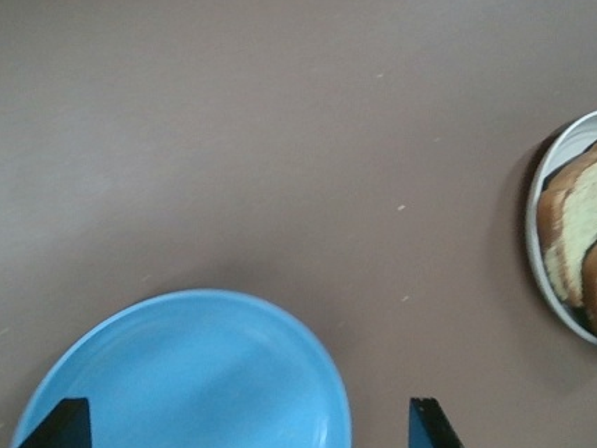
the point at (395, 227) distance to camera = 398 millimeters
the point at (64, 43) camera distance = 318 millimeters
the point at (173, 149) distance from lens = 340 millimeters
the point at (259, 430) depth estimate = 350 millimeters
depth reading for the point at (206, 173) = 348 millimeters
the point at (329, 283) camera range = 378 millimeters
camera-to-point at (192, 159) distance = 345 millimeters
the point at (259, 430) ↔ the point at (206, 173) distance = 169 millimeters
